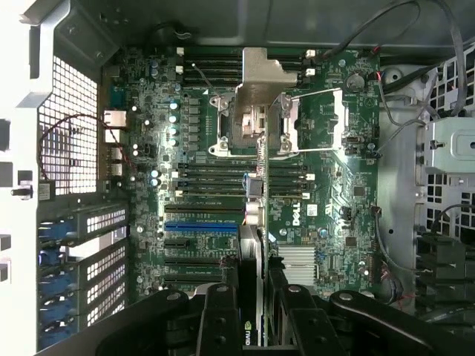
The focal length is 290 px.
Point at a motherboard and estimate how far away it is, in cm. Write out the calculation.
Position in the image: (191, 181)
Edge pixels: (112, 175), (376, 171)
Apparent size = sqrt((376 - 112)^2 + (175 - 171)^2) = 264 px
Actual size ≈ 29.8 cm
Distance from the camera = focal length * actual size / apparent size = 290 * 29.8 / 264 = 32.7 cm
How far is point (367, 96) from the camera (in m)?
0.333
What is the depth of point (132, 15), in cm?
27.6
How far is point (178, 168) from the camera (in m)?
0.320
